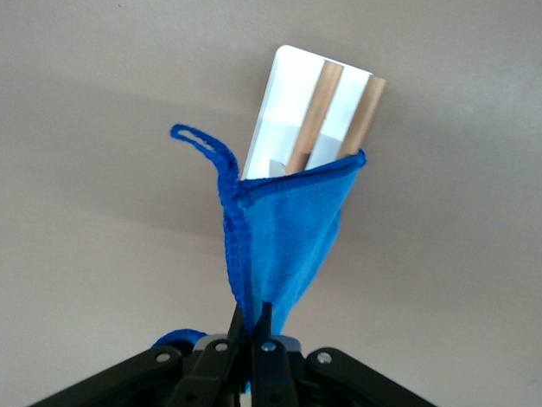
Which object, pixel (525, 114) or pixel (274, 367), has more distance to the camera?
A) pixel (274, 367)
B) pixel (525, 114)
B) pixel (525, 114)

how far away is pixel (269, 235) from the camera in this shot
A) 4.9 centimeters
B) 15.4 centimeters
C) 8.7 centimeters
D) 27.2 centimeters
B) 15.4 centimeters

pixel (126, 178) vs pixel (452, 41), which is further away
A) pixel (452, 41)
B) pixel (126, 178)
B) pixel (126, 178)

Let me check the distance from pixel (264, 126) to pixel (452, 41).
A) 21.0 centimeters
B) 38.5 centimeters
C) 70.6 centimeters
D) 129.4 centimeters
A) 21.0 centimeters

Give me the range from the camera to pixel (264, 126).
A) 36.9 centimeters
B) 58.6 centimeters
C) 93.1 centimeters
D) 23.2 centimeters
A) 36.9 centimeters

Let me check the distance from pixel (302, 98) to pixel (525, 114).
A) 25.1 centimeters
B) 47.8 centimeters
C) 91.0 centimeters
A) 25.1 centimeters

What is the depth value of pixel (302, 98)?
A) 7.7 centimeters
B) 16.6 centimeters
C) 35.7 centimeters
C) 35.7 centimeters

